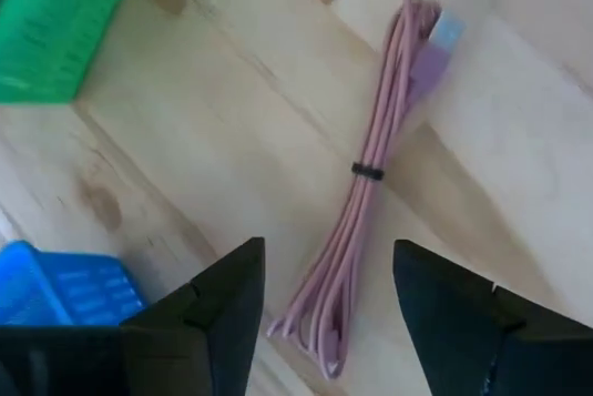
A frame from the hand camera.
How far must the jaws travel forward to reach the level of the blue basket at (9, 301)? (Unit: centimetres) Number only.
4.6
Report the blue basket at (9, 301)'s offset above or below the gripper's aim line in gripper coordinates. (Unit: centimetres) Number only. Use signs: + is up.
-4.8
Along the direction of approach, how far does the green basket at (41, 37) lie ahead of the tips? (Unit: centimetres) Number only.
8.8
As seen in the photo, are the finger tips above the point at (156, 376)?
yes
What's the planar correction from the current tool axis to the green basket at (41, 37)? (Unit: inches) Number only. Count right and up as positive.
-5.2, 2.8
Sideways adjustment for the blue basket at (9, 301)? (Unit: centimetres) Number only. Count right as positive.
-14.9
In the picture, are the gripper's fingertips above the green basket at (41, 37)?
no
